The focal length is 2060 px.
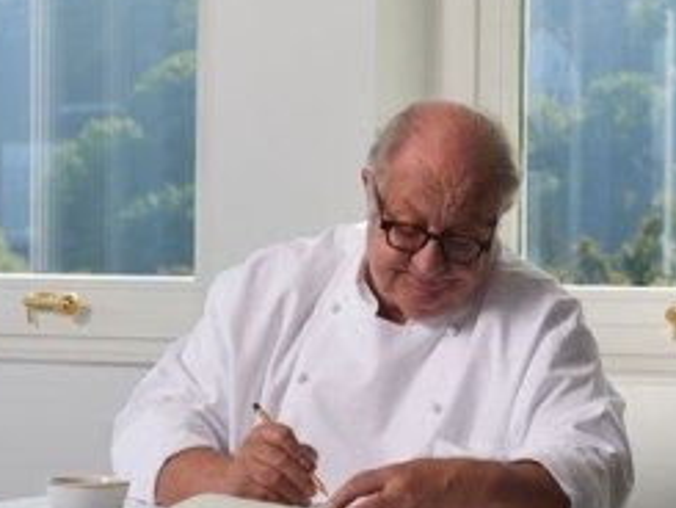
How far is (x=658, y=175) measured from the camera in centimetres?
356

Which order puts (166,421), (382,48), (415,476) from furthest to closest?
(382,48), (166,421), (415,476)

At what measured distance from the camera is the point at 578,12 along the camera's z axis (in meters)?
3.63

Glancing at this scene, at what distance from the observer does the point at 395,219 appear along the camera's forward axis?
9.16 feet

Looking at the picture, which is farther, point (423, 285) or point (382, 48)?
point (382, 48)

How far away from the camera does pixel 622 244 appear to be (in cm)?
360

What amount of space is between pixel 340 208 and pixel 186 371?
2.23 ft

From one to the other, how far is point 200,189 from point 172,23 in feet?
1.15

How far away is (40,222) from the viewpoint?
4.18m

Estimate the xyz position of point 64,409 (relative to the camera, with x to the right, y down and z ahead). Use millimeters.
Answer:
(-504, 290, 3924)

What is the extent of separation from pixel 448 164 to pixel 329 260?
35cm

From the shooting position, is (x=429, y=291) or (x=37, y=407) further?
(x=37, y=407)

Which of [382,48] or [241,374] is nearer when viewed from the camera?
[241,374]

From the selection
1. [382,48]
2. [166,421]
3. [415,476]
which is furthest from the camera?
[382,48]

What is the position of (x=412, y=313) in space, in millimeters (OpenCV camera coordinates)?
(104, 83, 2874)

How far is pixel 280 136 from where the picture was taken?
12.2 feet

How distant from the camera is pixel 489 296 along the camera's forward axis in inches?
113

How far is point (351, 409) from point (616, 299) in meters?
0.82

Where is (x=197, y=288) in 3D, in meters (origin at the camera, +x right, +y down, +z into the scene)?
(-0.26, 0.06, 3.88)

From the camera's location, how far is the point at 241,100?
376cm

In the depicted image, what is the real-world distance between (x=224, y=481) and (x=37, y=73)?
1.68m

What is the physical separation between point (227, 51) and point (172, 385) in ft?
3.07

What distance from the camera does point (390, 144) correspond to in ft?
9.29
